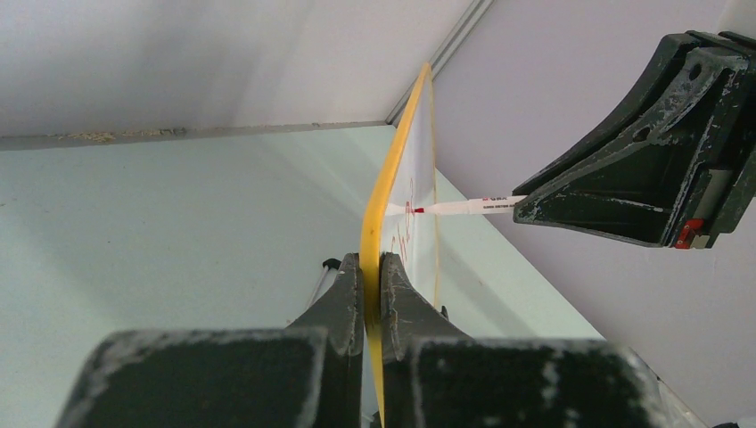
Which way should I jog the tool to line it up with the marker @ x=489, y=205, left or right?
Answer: Right
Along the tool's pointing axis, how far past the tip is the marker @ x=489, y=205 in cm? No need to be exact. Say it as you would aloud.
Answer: Eight centimetres
